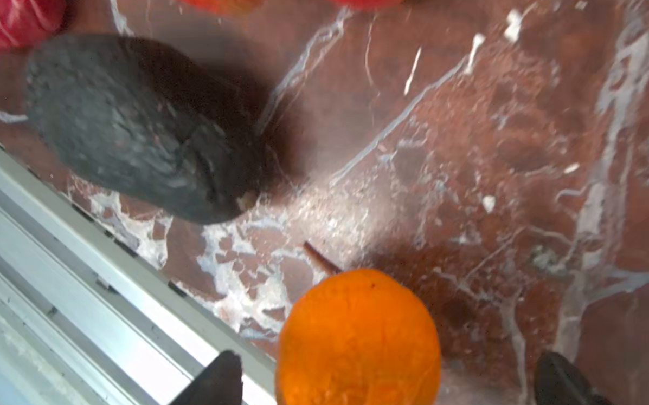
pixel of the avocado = [142, 125]
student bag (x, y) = Not found.
